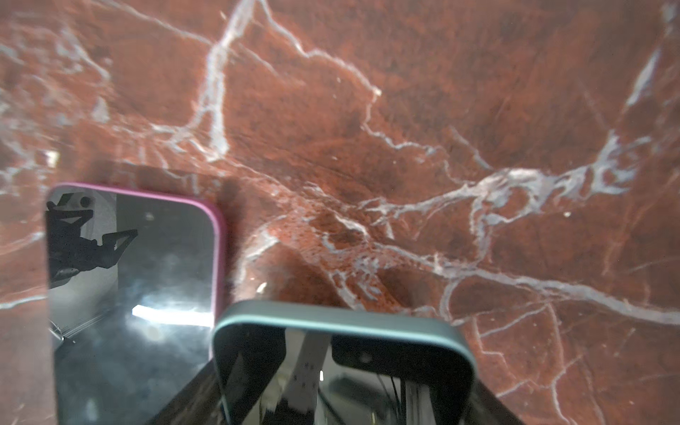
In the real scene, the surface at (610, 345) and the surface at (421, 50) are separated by 0.149 m, point to point.
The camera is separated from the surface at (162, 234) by 0.096 m.
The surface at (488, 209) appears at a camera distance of 0.102 m.
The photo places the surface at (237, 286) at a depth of 0.108 m.
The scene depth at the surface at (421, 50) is 0.094 m.
